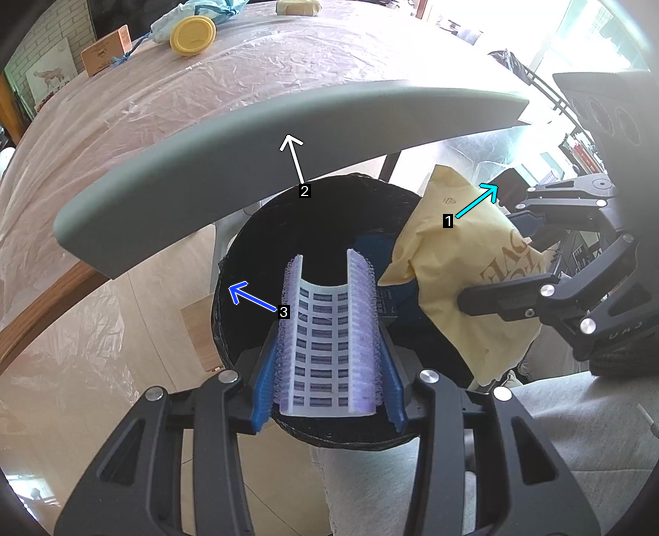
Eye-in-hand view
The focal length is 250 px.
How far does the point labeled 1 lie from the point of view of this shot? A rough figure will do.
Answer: Approx. 22 inches.
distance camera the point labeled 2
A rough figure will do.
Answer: Approx. 3 inches.
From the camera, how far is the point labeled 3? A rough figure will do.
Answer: Approx. 7 inches.
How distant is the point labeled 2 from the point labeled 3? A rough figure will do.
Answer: Approx. 5 inches.
